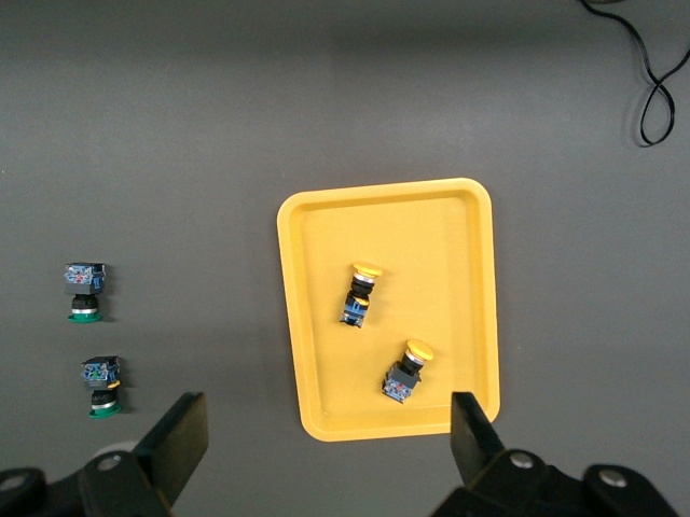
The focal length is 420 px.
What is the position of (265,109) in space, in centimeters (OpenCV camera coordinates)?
(-10.5, -19.3, 53.1)

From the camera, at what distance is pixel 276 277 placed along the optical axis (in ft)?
1.841

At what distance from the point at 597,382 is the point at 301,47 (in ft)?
1.951

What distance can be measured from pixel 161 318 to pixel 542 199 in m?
0.535

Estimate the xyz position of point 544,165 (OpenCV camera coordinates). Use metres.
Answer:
(0.252, -0.121, 0.530)

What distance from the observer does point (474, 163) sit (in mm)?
533

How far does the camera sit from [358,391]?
1.896 ft

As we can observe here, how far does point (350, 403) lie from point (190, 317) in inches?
9.93

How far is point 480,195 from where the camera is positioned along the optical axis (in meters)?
0.515

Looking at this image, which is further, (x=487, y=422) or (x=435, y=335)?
(x=435, y=335)

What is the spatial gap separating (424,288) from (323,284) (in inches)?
5.25

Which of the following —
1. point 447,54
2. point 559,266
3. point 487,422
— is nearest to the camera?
point 487,422

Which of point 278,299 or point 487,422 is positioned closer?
point 487,422

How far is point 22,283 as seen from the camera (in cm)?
57.3

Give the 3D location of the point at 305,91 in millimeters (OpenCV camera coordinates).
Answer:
(-53, -214, 526)

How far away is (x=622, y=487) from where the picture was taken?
92 millimetres

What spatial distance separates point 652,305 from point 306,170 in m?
0.493

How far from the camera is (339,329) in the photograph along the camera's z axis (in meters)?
0.566

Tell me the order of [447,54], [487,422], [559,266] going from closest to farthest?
[487,422] → [447,54] → [559,266]

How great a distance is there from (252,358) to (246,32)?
425 millimetres

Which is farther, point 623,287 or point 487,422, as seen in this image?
point 623,287

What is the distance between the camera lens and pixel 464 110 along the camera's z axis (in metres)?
0.524

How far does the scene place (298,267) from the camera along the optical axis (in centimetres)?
54.2
